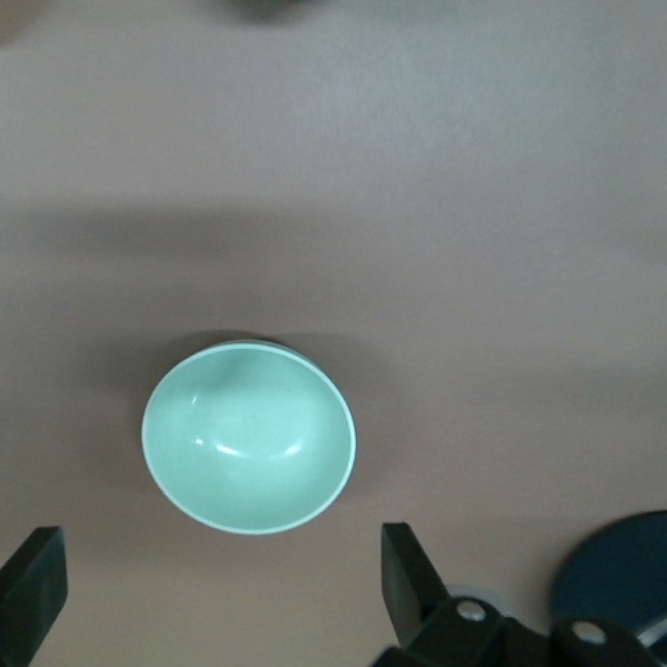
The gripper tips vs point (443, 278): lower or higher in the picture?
lower
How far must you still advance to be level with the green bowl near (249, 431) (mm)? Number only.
222
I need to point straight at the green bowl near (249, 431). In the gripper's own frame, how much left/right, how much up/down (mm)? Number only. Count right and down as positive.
(5, 35)
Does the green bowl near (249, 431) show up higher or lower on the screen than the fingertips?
higher
